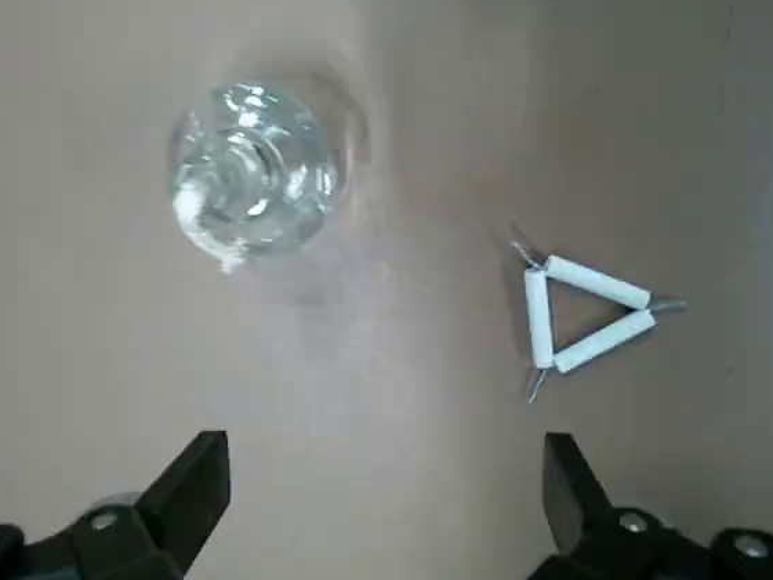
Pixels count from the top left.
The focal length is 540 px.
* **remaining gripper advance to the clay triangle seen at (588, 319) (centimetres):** 13.9
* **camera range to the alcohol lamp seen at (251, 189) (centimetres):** 22.3
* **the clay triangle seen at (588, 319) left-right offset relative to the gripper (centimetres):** right: 9.9
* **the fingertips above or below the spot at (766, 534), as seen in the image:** above
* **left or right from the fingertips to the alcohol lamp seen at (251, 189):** left
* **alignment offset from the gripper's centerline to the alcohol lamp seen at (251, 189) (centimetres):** left: 6.2, then up: 7.4
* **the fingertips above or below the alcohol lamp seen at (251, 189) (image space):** below
